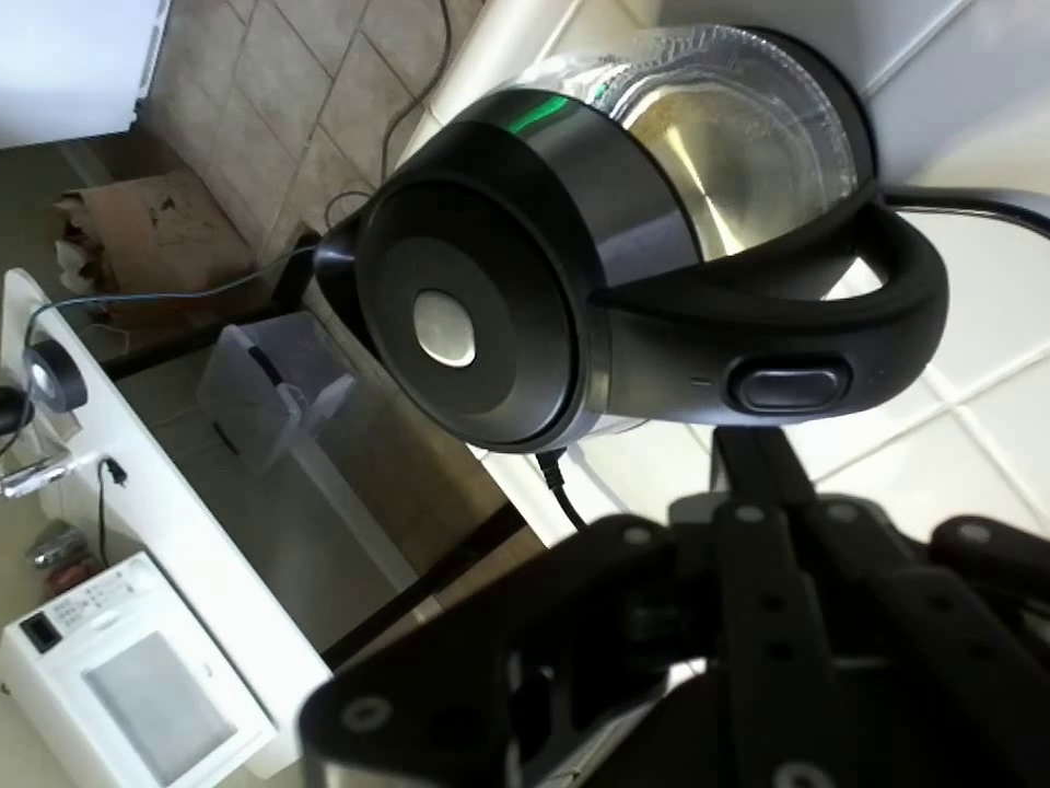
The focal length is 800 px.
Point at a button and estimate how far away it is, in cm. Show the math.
Location: (772, 386)
Edges: (732, 387), (847, 387)
Span in pixels = 847 - 732 = 115 px
Real span ~ 3.5 cm
Distance = focal length * real span / span in pixels = 800 * 3.5 / 115 = 24.3 cm
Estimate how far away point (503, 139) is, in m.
0.26
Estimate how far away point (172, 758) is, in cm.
169.0
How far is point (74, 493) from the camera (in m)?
2.00
